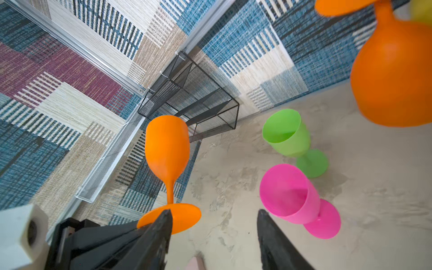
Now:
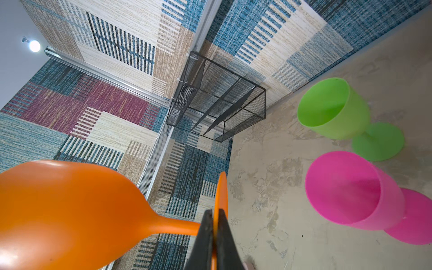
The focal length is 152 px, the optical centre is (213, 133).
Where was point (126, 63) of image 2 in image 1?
[105, 39]
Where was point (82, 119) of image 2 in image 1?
[34, 84]
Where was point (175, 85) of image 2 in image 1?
[155, 77]
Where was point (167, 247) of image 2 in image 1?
hidden
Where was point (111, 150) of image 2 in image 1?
[65, 127]
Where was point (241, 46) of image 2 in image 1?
[226, 61]
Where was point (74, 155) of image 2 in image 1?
[14, 124]
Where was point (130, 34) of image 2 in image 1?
[119, 13]
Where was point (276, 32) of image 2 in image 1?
[256, 59]
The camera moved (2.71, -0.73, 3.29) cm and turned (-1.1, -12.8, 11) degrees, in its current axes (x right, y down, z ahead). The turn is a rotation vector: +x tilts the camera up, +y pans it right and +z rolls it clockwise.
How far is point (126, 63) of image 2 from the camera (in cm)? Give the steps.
In image 1: (105, 39)
Lens distortion: small, but non-square pixels can throw off triangulation
Estimated depth ~ 63.5 cm
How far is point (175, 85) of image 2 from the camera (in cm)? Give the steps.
In image 1: (155, 77)
Lens distortion: small
Corrected for the turn = (155, 77) rotated by (1.1, 12.8, -11) degrees = (182, 86)
Disparity in x = 182 - 175 = 7 px, too small to triangulate
Estimated depth ~ 70.7 cm
